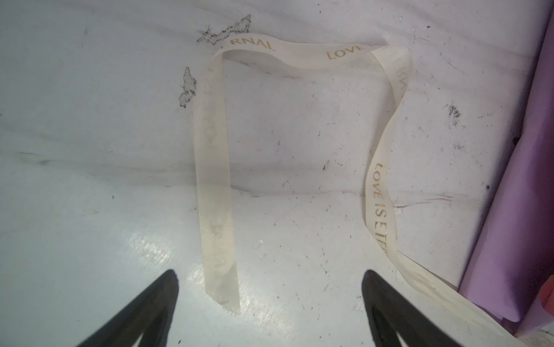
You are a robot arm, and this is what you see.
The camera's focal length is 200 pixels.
Looking at the image, does the ribbon located at (214, 180) sit to the right of the end effector?
no

How far should I advance the hand so its fingertips are level with the ribbon located at (214, 180)? Answer in metres.
0.075 meters

In this camera frame, is the ribbon located at (214, 180) above or below where the gripper is pointing, i.e. should it move up or down?
up

